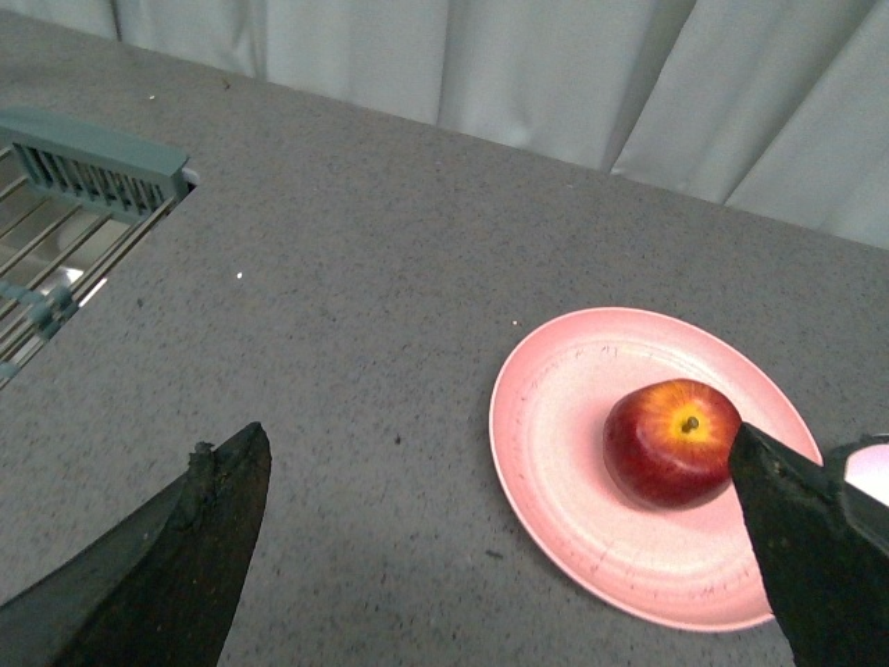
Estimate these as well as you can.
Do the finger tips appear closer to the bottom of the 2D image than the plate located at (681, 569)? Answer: No.
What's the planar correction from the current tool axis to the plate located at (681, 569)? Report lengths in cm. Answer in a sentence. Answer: To line the gripper up with the plate located at (681, 569) in its own frame, it should move 13.6 cm right and 22.3 cm down.
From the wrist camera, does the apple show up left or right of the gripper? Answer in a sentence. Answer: Aligning the TCP with the apple requires a shift to the right.
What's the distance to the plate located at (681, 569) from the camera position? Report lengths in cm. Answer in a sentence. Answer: The depth of the plate located at (681, 569) is 33.8 cm.
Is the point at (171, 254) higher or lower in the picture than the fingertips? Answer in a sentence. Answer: In the picture, the point at (171, 254) appears higher than the fingertips.
